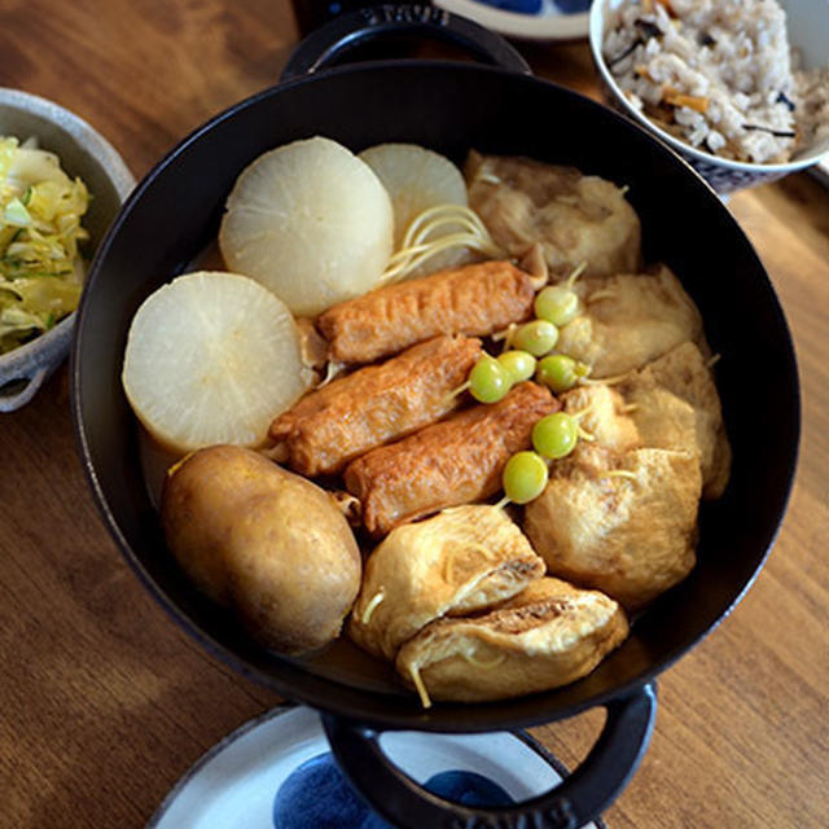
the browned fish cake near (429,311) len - 7.6 centimeters
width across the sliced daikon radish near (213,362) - 6.3 centimeters
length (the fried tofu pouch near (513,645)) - 7.1 centimeters
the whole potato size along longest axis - 7.1 centimeters
